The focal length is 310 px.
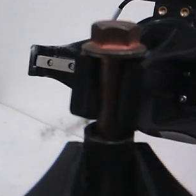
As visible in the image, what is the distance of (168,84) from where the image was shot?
0.142 m

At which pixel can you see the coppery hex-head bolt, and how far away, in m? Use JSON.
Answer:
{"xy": [116, 45], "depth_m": 0.097}

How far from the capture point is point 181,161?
712mm

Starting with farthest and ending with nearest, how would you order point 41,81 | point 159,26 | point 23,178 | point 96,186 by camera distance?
point 41,81, point 23,178, point 159,26, point 96,186

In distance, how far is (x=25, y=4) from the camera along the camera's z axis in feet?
2.398

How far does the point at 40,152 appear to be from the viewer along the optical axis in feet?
2.317

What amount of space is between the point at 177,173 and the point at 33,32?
0.466 m

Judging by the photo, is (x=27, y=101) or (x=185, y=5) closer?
(x=185, y=5)

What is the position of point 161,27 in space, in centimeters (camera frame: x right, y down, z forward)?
(3.4, -3.8, 16.6)

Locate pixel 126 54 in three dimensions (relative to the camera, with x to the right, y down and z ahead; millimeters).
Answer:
(9, -13, 93)

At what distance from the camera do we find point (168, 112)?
0.478 ft

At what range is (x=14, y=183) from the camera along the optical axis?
569 mm

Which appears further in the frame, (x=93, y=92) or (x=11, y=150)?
(x=11, y=150)

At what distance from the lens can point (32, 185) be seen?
57.9 cm

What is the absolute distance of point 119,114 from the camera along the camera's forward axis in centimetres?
10.0

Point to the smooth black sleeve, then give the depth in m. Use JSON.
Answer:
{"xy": [107, 156], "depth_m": 0.103}

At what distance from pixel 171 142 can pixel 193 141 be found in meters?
0.570

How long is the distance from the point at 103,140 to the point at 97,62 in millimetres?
25

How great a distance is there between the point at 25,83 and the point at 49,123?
0.119m
